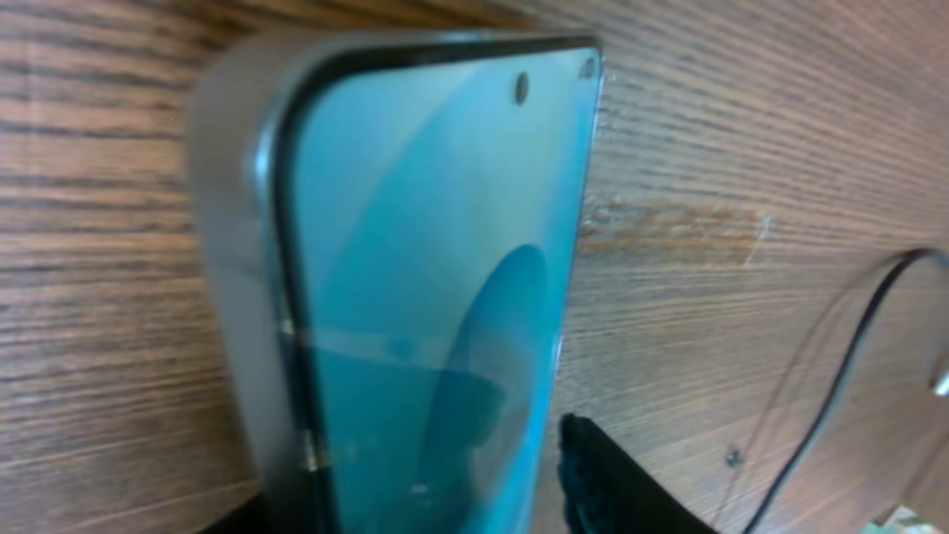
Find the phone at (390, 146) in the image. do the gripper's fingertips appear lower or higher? lower
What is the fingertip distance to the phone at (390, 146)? roughly 6.2 cm
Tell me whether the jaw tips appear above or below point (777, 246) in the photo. below
